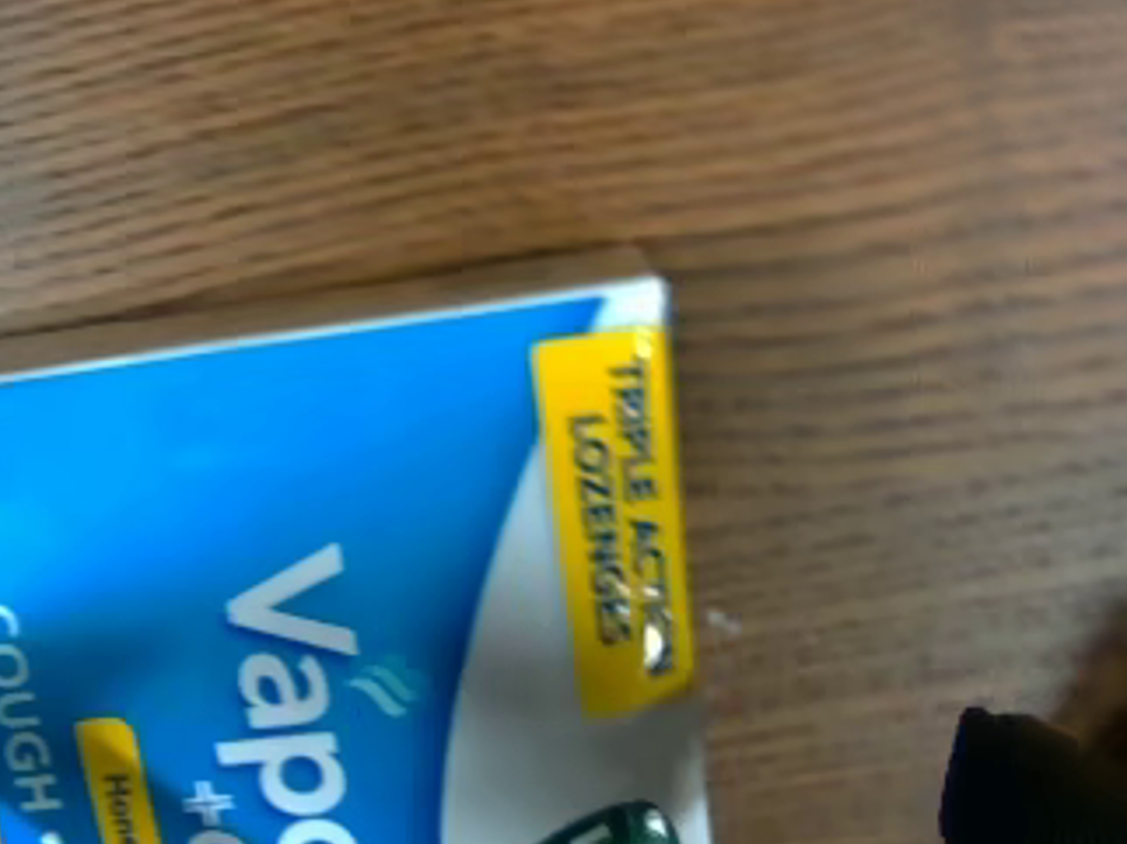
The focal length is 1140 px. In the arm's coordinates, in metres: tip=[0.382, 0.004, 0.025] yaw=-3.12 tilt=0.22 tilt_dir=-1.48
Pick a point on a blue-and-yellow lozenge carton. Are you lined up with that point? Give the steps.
Blue-and-yellow lozenge carton: at (257, 555)
Spot straight below the gripper: (451, 719)
Gap right in the picture ~ -0.018 m
Gap up in the picture ~ 0.015 m
Picture right, in the arm's axes = (cos(yaw), sin(yaw)) = (cos(-3.12), sin(-3.12)) = (-1.000, -0.022)
Picture up, in the arm's axes = (-sin(yaw), cos(yaw)) = (0.022, -1.000)
Move = gap right * picture right + gap up * picture up = -0.018 * (-1.000, -0.022) + 0.015 * (0.022, -1.000) = (0.018, -0.015) m
Goal = tip + move = (0.382, 0.004) + (0.018, -0.015) = (0.400, -0.011) m
Length of the move = sqrt(0.018**2 + (-0.015)**2) = 0.023 m
Lined up (within 0.02 m)? 0.023 >= 0.02, so no
